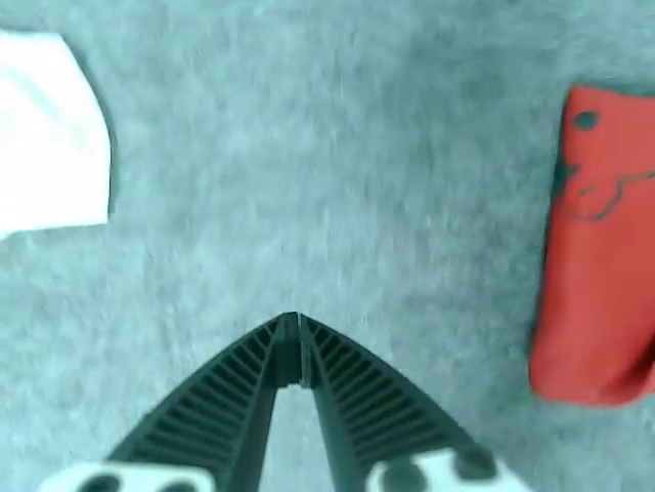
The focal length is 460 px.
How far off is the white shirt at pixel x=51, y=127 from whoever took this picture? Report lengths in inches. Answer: 9.0 in.
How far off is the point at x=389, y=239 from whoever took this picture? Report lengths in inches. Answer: 9.5 in.
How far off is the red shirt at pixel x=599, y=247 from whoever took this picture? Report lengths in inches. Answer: 8.8 in.
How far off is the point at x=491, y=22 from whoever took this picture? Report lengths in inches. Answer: 8.9 in.
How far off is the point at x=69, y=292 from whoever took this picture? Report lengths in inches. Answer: 9.9 in.
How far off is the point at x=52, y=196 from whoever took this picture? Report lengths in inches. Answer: 9.2 in.
